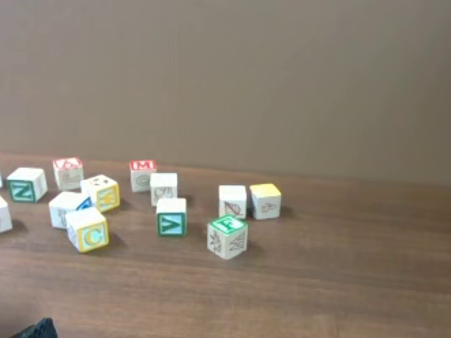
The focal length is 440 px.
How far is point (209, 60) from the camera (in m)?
0.578
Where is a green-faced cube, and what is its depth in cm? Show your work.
Position in the image: (228, 228)
Edge pixels: (227, 216), (227, 258)
Size in the image = 258 − 216 = 42 px
Physical size ≈ 4.2 cm
Depth = focal length × physical size / size in the image = 440 × 4.2 / 42 = 44.0 cm
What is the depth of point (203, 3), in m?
0.548
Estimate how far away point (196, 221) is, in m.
0.500
